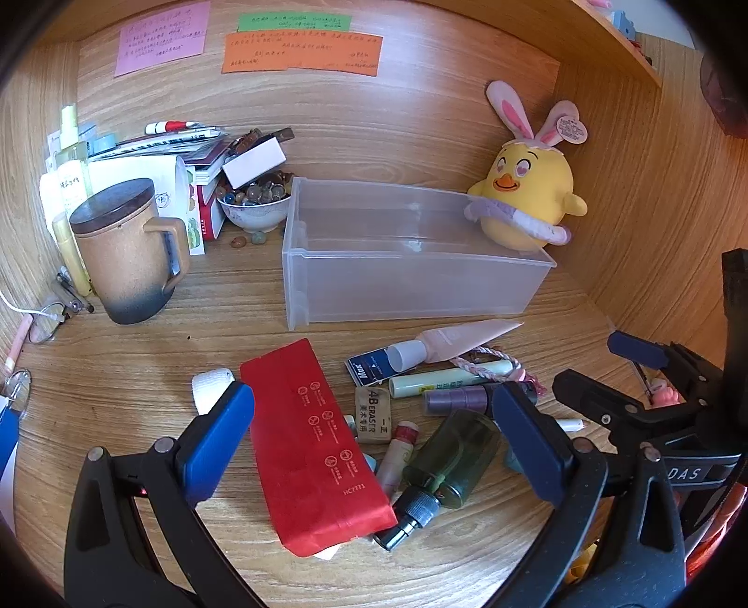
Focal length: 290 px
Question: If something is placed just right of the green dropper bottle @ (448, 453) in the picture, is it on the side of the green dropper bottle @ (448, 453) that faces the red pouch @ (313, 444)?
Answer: no

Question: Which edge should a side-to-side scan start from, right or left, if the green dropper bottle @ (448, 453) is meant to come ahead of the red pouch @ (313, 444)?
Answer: right

